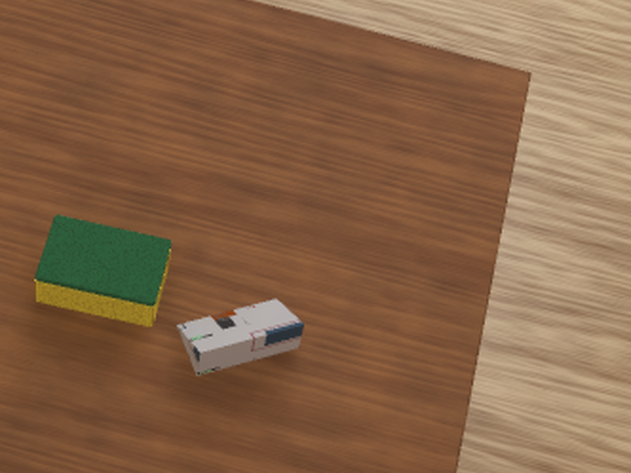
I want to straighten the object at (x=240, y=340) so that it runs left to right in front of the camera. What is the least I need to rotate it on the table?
22 degrees

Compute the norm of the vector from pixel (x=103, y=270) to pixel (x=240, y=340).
11.9 cm

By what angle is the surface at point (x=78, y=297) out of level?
89 degrees

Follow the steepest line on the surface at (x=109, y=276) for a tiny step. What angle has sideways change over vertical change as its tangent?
90 degrees

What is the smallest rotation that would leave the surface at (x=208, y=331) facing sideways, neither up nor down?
53 degrees

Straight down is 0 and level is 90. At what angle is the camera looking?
35 degrees

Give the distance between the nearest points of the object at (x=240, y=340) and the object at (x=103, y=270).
1.8 cm

